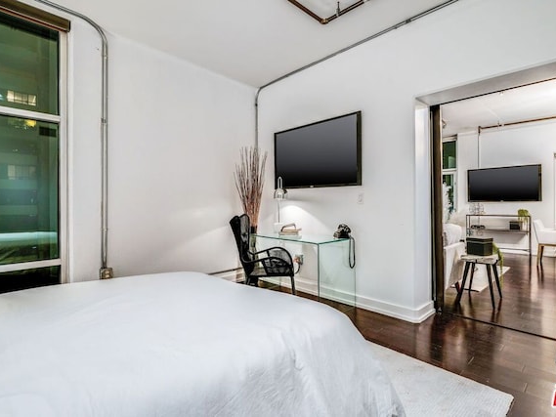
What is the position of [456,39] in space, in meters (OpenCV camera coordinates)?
(1.46, -1.38, 2.49)

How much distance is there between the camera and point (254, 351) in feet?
3.50

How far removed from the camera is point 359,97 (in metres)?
3.20

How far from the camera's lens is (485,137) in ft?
21.8

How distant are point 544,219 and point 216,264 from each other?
649 centimetres

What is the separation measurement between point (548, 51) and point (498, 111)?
4.04 meters

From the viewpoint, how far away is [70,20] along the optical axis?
2754mm

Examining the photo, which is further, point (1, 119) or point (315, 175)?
point (315, 175)

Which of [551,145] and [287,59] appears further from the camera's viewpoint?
[551,145]

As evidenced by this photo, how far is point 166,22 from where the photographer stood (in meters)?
2.85

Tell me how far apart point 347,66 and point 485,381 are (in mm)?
2991

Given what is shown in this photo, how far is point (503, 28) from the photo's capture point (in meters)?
2.27

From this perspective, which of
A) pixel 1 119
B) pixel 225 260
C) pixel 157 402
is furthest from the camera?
pixel 225 260

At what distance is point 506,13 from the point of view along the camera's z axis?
88.8 inches

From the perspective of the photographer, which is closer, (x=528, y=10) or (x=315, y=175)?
(x=528, y=10)

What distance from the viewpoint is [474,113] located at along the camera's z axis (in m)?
5.57

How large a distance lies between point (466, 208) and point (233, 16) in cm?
654

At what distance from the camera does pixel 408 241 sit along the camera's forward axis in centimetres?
283

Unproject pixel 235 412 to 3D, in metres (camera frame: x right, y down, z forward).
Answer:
(-0.13, 0.62, 0.94)

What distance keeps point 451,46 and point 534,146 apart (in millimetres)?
5079

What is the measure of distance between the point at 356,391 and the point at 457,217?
6229 millimetres

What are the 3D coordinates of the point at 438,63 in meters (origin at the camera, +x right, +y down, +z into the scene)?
(1.37, -1.24, 2.61)

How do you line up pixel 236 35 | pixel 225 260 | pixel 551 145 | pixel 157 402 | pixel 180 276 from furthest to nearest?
pixel 551 145 → pixel 225 260 → pixel 236 35 → pixel 180 276 → pixel 157 402
